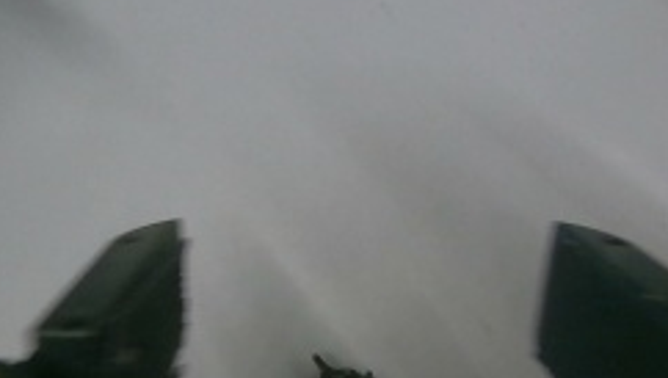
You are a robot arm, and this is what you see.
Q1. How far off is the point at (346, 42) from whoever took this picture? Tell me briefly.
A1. It's about 18.1 cm away.

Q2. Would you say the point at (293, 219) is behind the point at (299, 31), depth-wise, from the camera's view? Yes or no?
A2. no

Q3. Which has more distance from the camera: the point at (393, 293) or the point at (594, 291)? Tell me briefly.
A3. The point at (393, 293) is farther.

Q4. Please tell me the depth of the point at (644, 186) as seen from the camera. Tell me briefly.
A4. It's about 14.4 cm away.

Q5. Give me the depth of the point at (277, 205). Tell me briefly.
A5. 15.1 cm or so.

